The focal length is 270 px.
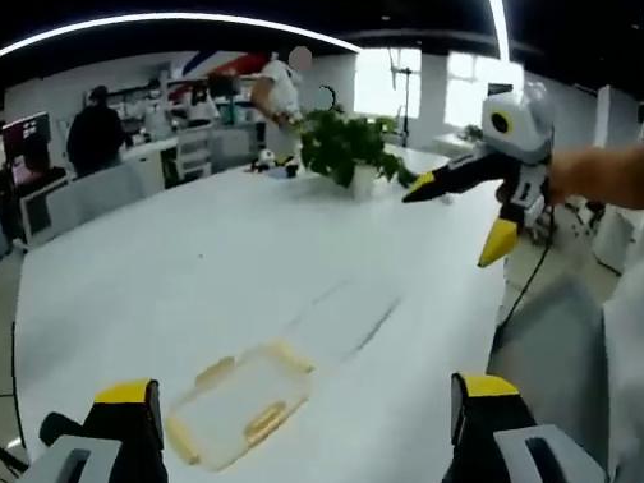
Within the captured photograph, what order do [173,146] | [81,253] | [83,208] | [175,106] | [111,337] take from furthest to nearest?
1. [175,106]
2. [173,146]
3. [83,208]
4. [81,253]
5. [111,337]

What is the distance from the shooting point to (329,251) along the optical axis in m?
0.598

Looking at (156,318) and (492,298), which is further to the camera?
(492,298)

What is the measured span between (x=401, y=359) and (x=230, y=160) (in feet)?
9.889

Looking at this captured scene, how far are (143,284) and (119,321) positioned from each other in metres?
0.109

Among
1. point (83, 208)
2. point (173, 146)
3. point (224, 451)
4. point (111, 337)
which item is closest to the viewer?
point (224, 451)

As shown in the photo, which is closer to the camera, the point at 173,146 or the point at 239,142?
the point at 173,146

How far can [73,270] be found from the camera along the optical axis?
0.475 meters

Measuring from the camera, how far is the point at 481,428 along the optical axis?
0.062 metres

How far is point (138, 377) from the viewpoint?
0.279m

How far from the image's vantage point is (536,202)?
20.0 cm

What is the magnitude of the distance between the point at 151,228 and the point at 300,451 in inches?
28.06

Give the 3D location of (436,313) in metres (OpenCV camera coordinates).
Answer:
(0.200, 0.122, 0.429)

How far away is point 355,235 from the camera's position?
669 mm

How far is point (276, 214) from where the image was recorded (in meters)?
0.772

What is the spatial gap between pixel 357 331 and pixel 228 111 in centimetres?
439.7

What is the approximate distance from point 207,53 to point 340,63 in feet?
9.990

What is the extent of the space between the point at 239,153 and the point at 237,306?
114.42 inches

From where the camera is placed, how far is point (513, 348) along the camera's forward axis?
0.353 meters

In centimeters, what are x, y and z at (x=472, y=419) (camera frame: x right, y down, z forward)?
(5.4, 6.1, 6.9)

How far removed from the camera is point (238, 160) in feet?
9.773

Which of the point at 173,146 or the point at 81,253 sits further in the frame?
the point at 173,146

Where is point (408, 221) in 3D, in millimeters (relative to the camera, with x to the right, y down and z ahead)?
(250, -59, 756)
